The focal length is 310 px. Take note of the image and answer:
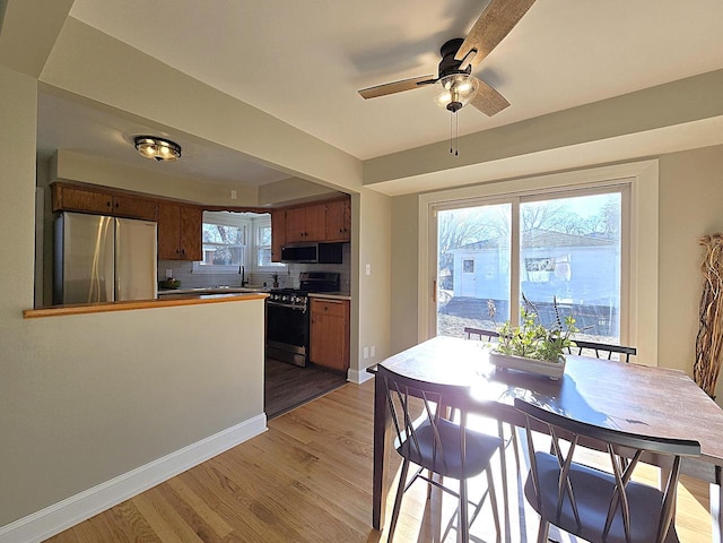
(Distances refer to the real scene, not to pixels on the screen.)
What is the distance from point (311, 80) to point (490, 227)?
7.65ft

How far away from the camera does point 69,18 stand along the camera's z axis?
5.02 ft

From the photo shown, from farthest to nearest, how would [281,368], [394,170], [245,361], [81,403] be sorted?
[281,368]
[394,170]
[245,361]
[81,403]

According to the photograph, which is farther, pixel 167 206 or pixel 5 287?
pixel 167 206

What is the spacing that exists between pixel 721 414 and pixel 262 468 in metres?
2.29

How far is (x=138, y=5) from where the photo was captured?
4.82ft

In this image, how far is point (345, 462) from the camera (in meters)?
2.12

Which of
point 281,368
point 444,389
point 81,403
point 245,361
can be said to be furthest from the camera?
point 281,368

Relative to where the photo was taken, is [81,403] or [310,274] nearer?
[81,403]

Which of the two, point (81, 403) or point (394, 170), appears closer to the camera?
point (81, 403)

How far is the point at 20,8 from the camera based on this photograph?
107 centimetres

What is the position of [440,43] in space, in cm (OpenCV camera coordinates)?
(43, -124, 171)

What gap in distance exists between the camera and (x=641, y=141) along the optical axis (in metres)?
2.29

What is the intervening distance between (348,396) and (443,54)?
9.60ft

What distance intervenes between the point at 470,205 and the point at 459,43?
2.04 meters

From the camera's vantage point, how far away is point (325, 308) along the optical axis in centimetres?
389

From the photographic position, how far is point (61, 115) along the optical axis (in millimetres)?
2611

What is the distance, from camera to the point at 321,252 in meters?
4.37

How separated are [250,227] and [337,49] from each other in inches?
184

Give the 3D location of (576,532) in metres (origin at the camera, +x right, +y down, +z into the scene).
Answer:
(0.70, 0.85, 1.02)

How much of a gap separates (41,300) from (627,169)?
6048 mm

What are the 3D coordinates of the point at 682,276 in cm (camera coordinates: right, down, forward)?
(250, 4, 244)

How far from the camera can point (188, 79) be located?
78.8 inches
